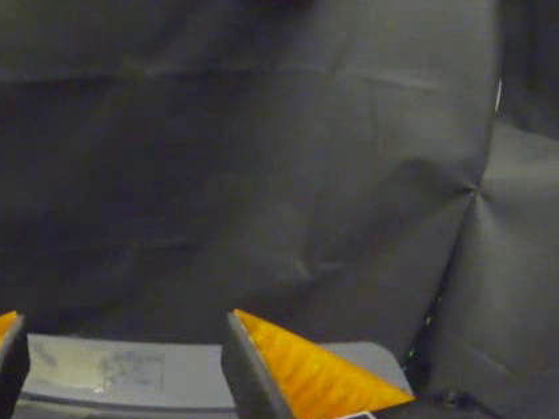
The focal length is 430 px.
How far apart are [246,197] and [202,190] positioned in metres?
0.068

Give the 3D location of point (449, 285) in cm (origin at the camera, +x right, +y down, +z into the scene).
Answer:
(29.2, 14.8, 66.5)

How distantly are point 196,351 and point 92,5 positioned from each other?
0.457 meters

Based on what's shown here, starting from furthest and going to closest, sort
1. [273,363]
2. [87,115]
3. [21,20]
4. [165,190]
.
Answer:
[165,190]
[87,115]
[21,20]
[273,363]

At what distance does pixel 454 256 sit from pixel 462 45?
35.9 cm

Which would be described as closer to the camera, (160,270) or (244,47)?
(244,47)

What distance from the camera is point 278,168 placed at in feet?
2.063

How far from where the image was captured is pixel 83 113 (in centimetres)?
50.1

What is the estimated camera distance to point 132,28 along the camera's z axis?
46.2cm

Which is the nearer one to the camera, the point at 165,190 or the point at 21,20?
the point at 21,20

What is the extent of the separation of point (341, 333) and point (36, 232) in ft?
1.831

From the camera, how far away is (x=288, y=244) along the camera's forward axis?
701 millimetres

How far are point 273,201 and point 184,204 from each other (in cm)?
13.5

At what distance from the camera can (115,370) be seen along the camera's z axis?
28.5 centimetres

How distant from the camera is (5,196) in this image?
0.524 m

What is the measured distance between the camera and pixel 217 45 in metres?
0.511

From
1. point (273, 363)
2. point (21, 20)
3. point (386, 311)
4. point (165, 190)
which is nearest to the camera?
point (273, 363)

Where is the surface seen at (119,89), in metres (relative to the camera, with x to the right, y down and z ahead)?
(-0.201, -0.176, 0.500)

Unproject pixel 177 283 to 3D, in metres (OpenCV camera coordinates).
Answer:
(-0.163, 0.144, 0.693)

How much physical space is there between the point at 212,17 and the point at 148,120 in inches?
7.00

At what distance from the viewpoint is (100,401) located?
0.836 ft

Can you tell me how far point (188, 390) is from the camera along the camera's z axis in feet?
0.940

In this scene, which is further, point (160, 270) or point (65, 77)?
point (160, 270)
